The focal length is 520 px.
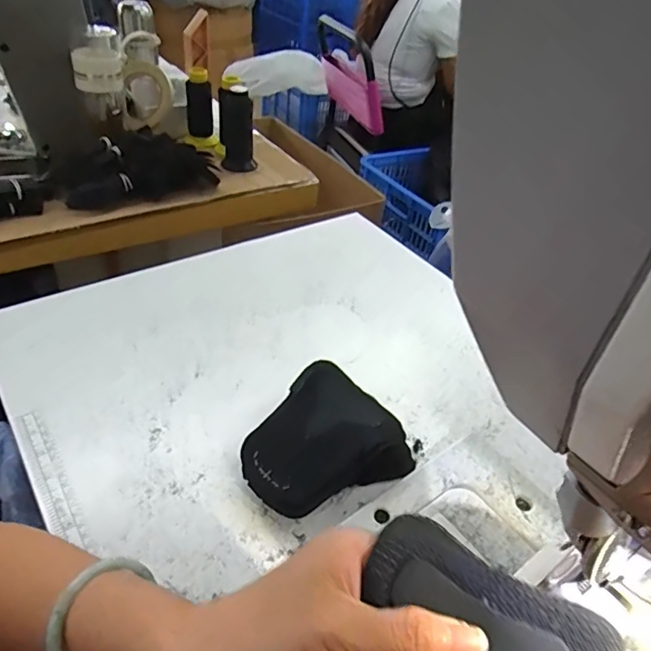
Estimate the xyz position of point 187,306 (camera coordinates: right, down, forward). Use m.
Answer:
(-0.154, -0.021, 0.575)

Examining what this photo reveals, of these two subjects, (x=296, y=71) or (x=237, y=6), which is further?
(x=237, y=6)

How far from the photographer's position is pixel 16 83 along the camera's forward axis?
0.74 m

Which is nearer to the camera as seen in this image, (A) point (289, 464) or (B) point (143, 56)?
(A) point (289, 464)

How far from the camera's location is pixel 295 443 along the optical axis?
0.43 m

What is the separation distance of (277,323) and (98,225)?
0.30 metres

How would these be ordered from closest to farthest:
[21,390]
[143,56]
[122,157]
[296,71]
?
[21,390]
[122,157]
[143,56]
[296,71]

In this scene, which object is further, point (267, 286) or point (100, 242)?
point (100, 242)

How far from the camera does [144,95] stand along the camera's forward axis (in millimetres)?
889

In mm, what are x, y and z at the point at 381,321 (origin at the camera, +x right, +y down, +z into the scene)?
(66, -5, 622)

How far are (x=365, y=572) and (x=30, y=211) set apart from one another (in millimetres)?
655

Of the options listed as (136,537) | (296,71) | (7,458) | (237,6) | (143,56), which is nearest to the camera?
(136,537)

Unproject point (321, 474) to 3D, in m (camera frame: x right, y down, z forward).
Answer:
(-0.004, 0.118, 0.414)

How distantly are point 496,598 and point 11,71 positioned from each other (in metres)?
0.86

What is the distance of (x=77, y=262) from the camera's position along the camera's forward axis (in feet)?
2.35

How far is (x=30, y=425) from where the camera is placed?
453 millimetres

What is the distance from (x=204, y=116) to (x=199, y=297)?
0.44 meters

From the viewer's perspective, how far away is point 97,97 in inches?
28.51

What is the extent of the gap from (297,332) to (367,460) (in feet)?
0.68

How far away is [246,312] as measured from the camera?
591mm

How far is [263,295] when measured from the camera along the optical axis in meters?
0.62

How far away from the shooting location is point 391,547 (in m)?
0.23

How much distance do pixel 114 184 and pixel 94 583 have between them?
576 millimetres
